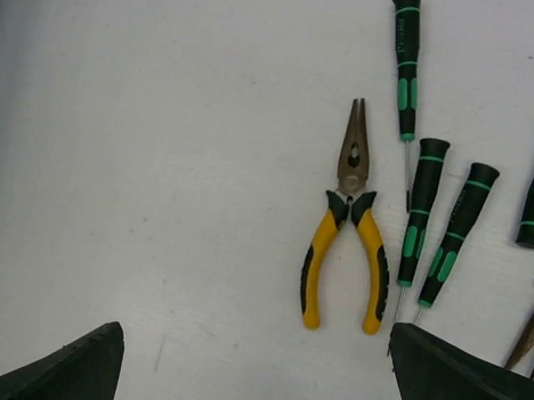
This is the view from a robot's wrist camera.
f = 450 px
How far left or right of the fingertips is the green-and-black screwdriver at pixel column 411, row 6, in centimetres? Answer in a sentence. The horizontal offset in the image from the tool tip to the green-and-black screwdriver at pixel column 411, row 6 is 10.3 cm to the right.
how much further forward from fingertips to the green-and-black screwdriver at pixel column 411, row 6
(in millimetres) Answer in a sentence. The forward offset of the green-and-black screwdriver at pixel column 411, row 6 from the gripper's fingertips along the gripper's axis is 240 mm.
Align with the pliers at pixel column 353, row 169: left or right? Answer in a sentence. In this image, the pliers at pixel column 353, row 169 sits on the gripper's right.
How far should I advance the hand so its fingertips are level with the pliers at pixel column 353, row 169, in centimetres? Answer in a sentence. Along the gripper's pointing direction, the pliers at pixel column 353, row 169 lies ahead of the fingertips by 16.9 cm.
